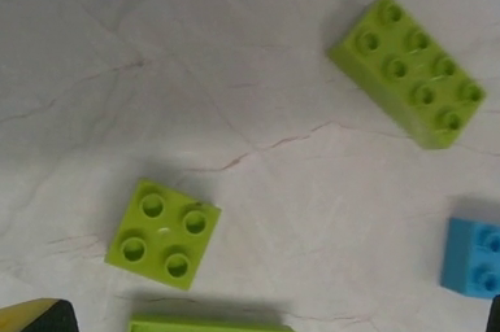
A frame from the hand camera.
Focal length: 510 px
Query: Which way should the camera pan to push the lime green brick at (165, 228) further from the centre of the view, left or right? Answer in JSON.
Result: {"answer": "right"}
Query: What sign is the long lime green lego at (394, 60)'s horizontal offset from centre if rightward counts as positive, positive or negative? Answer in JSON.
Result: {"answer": "positive"}
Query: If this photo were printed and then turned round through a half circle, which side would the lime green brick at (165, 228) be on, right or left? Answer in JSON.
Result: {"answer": "right"}
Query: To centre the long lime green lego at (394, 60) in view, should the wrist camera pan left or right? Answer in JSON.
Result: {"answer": "right"}
